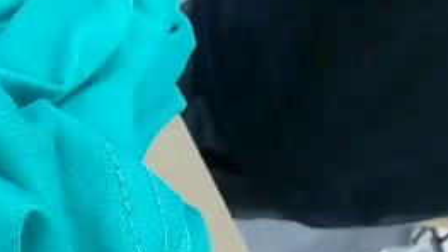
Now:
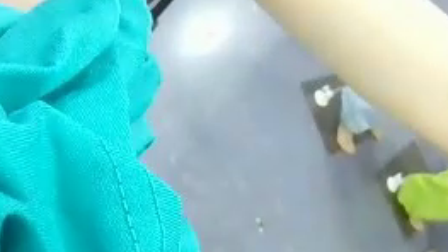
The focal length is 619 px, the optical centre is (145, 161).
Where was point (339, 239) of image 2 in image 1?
out of view
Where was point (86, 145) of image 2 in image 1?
moved
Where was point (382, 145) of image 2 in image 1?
out of view
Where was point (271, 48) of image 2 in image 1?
out of view
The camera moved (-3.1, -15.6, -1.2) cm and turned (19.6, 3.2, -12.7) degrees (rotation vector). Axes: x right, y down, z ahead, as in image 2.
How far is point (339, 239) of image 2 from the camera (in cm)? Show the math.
Match in image 1: out of view, so can't triangulate
Depth by eye ≈ 201.6 cm
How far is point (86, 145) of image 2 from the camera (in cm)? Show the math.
Match in image 1: it moved, so can't triangulate
Depth by eye ≈ 10.1 cm
